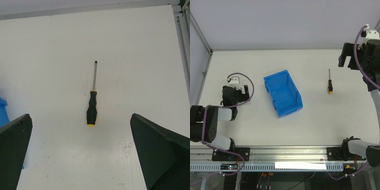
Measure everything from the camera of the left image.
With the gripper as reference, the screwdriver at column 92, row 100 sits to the right.
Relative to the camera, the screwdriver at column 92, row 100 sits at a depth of 48.2 cm.
